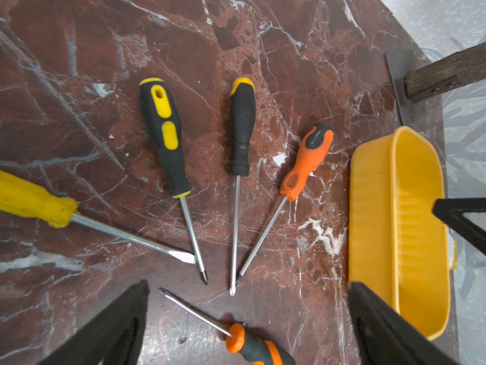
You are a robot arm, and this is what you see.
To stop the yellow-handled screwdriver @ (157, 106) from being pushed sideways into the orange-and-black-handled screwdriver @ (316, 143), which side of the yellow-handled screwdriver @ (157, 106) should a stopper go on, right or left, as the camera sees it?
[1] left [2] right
[2]
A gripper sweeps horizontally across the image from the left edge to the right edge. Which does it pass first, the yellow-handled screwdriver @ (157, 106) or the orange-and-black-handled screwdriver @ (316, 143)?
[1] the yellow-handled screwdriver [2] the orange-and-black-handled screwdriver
[1]
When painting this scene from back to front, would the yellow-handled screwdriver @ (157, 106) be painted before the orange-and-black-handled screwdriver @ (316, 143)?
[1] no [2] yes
[1]
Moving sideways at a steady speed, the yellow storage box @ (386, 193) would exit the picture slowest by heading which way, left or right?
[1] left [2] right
[1]
